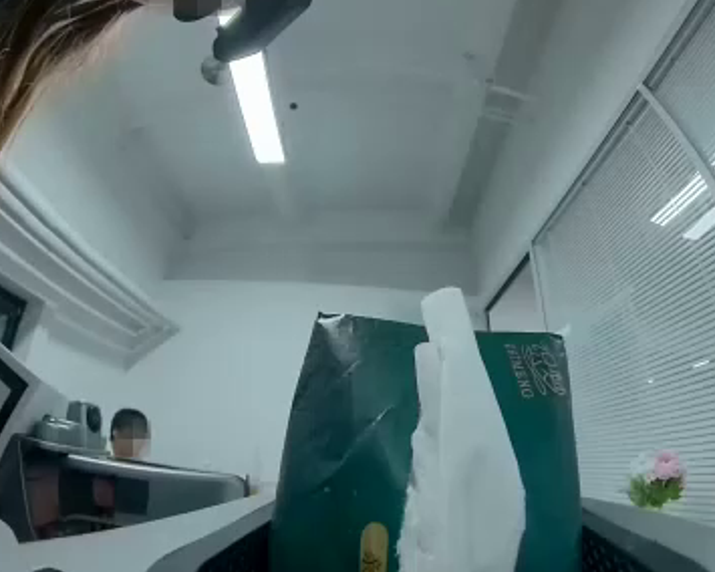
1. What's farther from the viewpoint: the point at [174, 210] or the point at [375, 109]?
The point at [174, 210].
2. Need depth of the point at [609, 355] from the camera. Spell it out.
Ninety-six centimetres.
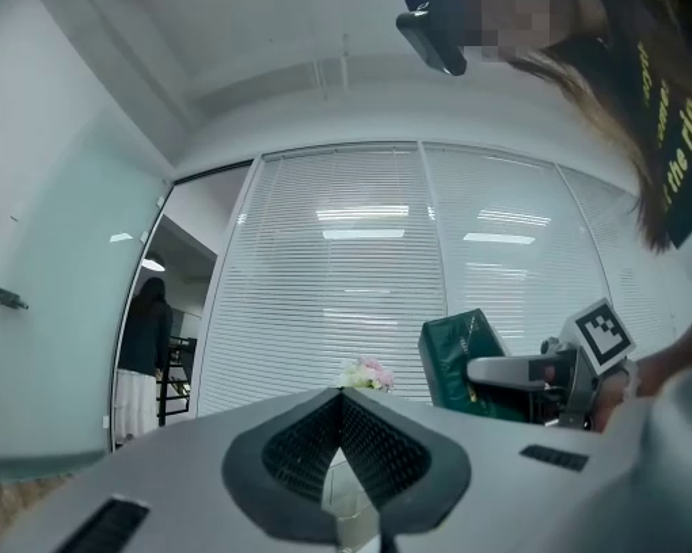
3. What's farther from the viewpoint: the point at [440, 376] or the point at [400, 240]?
The point at [400, 240].
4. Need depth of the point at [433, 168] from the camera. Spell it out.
One hundred twelve centimetres.
